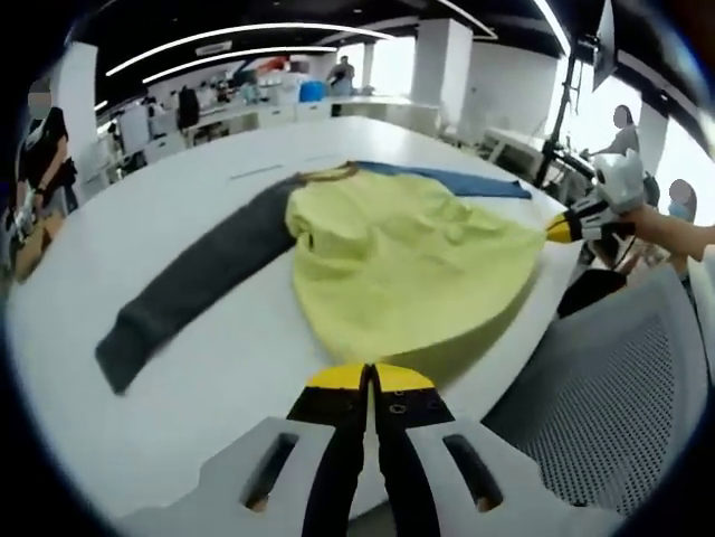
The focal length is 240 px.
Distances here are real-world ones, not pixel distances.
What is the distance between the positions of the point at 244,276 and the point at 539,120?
466.9 centimetres

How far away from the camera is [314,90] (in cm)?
194.0

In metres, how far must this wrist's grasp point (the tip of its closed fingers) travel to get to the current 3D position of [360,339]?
0.060

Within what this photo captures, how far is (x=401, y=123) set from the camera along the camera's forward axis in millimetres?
2798

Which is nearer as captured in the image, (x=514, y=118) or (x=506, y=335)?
(x=506, y=335)

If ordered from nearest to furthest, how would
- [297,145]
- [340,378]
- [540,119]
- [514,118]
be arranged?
[340,378] < [297,145] < [540,119] < [514,118]

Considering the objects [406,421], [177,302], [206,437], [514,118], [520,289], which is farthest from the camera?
[514,118]

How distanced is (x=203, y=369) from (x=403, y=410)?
19.2cm

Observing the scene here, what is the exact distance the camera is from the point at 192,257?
24.8 cm

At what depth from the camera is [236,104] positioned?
12.022 ft

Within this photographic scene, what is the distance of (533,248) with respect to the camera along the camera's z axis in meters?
0.277

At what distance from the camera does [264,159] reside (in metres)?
0.525

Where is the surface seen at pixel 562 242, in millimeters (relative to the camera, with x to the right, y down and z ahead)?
(279, -32, 254)

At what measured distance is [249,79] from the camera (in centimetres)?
363.6

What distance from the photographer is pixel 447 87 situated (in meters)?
2.979

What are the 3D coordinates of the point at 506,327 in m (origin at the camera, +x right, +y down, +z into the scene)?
(0.145, 0.065, 0.211)

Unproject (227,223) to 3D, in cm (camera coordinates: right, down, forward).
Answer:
(-21.0, -6.3, 30.8)

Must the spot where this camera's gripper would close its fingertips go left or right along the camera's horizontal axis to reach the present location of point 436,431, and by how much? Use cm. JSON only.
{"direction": "right", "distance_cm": 2.4}

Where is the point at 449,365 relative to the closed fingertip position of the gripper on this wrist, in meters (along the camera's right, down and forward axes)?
(0.072, 0.035, 0.056)

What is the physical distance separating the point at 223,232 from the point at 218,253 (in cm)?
4.8

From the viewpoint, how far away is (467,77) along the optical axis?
305.5cm

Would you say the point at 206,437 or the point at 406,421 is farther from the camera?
the point at 206,437

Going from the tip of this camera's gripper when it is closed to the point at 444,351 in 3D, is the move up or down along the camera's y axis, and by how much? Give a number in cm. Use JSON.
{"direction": "down", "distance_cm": 2.3}

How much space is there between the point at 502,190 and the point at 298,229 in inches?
18.12

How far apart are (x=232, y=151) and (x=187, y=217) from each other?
1.319 feet

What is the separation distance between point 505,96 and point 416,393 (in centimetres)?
485.7

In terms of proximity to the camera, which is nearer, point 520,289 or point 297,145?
point 520,289
